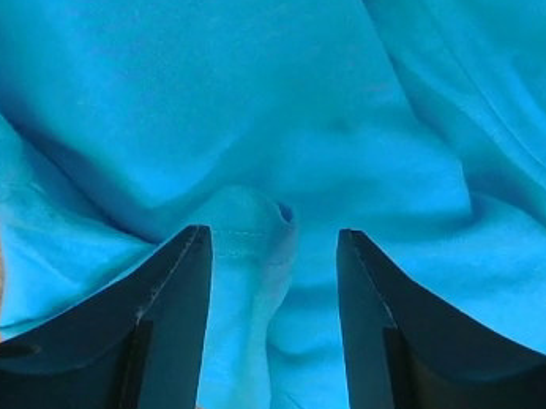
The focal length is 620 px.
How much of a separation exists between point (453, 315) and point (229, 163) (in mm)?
93

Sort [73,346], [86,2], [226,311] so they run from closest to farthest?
[73,346] → [86,2] → [226,311]

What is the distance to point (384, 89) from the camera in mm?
176

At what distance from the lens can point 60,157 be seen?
0.163 meters

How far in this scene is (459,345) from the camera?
0.260 feet

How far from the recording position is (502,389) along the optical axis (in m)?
0.045

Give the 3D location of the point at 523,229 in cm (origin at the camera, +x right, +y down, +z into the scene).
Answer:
(8.2, 0.8, 20.3)

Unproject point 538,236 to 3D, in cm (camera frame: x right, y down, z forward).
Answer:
(8.9, 1.0, 20.6)

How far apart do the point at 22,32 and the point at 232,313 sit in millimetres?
95

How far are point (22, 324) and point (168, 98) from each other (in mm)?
93

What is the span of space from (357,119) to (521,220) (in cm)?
6.9

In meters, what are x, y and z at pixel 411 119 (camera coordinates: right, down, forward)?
(0.041, -0.026, 0.184)

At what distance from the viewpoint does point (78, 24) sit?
0.139 metres

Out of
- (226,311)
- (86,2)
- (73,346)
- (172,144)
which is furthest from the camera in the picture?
(226,311)

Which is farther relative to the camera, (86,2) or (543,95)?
(543,95)

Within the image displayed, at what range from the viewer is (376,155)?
0.183 meters

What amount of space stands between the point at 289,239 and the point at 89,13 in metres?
0.079

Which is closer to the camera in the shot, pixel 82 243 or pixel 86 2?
pixel 86 2

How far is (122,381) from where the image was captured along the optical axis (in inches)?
2.80

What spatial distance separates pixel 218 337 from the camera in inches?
7.58

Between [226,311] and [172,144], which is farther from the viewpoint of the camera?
[226,311]

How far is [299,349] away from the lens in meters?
0.217
